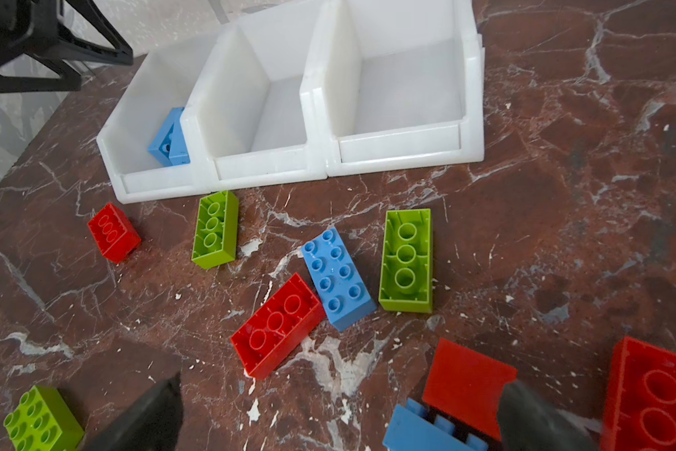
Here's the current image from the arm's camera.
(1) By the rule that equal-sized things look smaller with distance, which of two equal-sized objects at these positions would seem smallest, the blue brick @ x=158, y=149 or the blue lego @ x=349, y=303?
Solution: The blue brick
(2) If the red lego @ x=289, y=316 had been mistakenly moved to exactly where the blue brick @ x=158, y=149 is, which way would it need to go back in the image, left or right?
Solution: Right
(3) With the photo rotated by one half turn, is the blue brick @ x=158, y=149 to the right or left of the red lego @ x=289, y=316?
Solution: Right
